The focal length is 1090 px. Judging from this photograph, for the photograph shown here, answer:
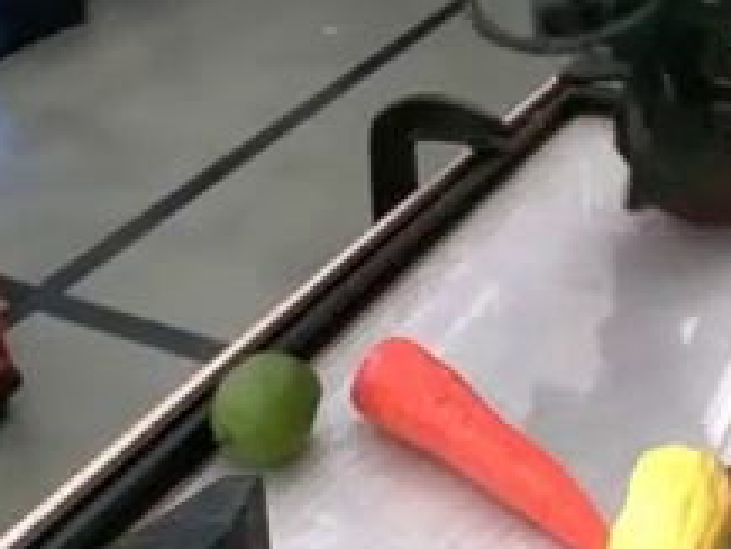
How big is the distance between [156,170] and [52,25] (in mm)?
1107

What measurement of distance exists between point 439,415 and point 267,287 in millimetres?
1712

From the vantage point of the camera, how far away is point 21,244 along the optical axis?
2.388 meters

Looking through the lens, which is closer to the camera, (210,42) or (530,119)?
(530,119)

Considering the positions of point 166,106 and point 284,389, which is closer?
point 284,389

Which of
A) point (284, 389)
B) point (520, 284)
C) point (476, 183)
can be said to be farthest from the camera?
point (476, 183)

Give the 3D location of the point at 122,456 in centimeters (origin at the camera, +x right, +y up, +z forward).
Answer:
(-10.6, -8.0, 48.2)

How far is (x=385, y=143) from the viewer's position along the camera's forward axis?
28.95 inches

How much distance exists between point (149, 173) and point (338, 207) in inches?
19.67

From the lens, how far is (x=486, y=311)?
58.4 centimetres

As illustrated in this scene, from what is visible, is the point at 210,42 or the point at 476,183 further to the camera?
the point at 210,42

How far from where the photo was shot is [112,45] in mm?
3397

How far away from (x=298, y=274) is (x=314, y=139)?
2.097 ft

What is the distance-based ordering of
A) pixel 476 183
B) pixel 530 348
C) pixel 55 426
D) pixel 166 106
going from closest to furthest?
pixel 530 348
pixel 476 183
pixel 55 426
pixel 166 106

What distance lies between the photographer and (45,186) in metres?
2.621

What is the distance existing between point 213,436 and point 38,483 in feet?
4.350

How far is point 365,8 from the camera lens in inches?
139.13

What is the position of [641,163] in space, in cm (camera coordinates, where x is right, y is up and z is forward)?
(14.5, 5.8, 56.9)

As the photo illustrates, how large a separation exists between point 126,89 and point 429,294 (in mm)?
2647

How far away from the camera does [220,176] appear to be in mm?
2594

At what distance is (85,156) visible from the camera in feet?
9.028

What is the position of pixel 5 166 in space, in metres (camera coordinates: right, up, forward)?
(-0.874, 0.259, 2.726)

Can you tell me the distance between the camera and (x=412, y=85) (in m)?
2.998
